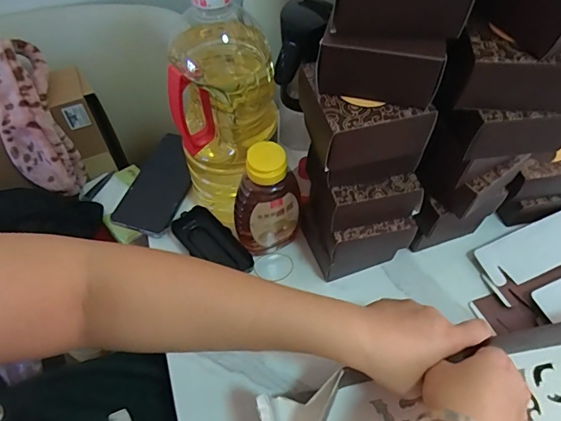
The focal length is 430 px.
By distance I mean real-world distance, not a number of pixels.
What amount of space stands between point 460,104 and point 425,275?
238 mm

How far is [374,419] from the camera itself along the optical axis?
1.347ft

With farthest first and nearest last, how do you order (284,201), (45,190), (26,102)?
(45,190)
(26,102)
(284,201)

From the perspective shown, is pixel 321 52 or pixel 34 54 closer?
pixel 321 52

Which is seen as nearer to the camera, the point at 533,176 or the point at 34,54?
the point at 533,176

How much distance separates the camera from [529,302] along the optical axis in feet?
1.56

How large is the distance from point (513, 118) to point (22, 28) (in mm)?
726

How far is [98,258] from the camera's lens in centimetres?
30.8

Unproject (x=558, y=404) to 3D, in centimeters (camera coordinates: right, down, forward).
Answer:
(25.7, 18.0, 40.8)

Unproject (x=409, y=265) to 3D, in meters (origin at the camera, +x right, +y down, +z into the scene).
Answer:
(0.152, 0.064, 0.512)

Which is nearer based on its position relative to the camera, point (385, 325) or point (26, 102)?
point (385, 325)

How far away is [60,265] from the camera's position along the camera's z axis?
0.29 m

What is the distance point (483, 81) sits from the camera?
1.016ft

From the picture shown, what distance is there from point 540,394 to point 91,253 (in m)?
0.42

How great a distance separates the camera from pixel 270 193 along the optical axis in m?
0.42

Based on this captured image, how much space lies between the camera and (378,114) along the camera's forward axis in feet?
1.09

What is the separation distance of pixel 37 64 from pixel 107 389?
0.45 m

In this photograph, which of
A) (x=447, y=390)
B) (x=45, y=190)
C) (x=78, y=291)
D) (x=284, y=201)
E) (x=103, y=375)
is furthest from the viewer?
(x=45, y=190)

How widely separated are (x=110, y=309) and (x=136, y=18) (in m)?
0.57

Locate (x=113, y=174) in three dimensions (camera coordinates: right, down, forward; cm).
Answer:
(-26.4, -5.7, 66.5)

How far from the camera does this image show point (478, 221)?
507mm

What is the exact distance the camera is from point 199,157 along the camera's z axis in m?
0.46

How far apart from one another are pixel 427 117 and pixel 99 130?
19.75 inches
